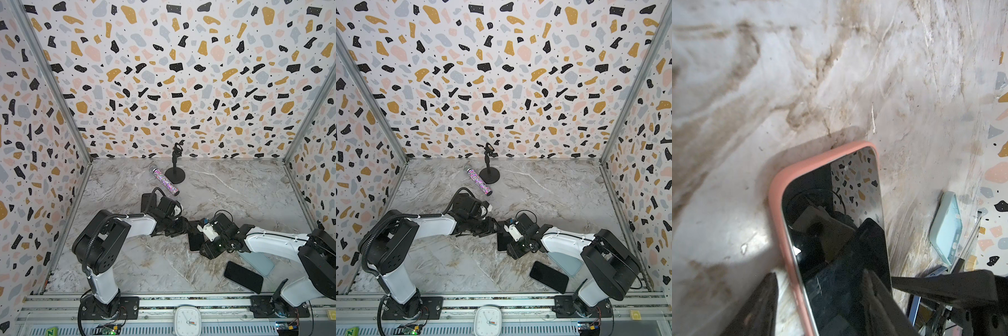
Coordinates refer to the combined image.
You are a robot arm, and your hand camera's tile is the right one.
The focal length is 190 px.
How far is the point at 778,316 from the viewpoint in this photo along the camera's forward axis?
97 mm

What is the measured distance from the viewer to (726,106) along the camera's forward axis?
68 millimetres

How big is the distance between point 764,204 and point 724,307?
4.4cm

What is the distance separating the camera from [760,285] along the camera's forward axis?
7.9cm

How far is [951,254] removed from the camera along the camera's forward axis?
0.37m

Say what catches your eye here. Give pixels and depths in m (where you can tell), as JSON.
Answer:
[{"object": "salmon-pink phone case", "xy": [778, 186], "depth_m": 0.081}, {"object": "light-blue case", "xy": [946, 227]}]

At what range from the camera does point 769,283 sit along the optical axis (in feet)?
0.26

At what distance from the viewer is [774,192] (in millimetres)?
81

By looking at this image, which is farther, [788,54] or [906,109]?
[906,109]

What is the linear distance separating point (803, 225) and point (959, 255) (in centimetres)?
49.2

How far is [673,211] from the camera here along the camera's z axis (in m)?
0.06

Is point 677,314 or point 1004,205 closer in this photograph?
point 677,314

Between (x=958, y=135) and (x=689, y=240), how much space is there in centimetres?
33.9

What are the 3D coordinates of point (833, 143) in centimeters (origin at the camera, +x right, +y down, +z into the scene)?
(-0.5, -1.3, 11.2)

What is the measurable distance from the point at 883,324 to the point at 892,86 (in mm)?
141

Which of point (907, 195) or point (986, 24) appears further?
point (986, 24)

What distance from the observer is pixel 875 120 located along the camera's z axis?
14.2cm

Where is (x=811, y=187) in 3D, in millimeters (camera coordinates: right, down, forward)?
(-14, 9, 91)
